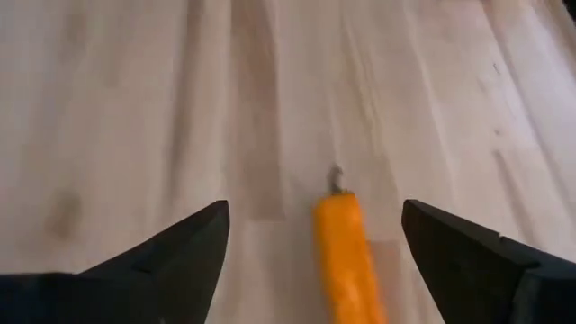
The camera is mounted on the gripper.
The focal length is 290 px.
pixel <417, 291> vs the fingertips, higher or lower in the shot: lower
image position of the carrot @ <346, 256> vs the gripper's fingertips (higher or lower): lower
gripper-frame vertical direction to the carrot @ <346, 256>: down
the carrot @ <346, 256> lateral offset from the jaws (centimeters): right: 2
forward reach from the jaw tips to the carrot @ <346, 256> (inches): 2
